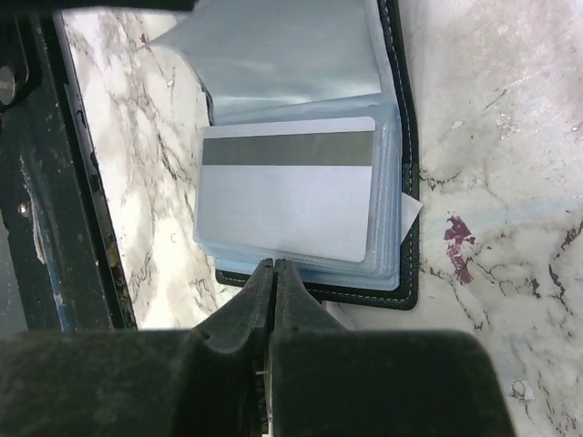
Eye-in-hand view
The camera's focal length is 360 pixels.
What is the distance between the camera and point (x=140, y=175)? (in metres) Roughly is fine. 0.22 metres.
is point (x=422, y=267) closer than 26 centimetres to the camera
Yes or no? Yes.
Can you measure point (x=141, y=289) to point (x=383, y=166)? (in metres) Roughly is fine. 0.18 metres.
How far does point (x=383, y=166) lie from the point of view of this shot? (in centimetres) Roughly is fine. 13 centimetres.
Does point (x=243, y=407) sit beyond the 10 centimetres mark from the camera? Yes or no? No.
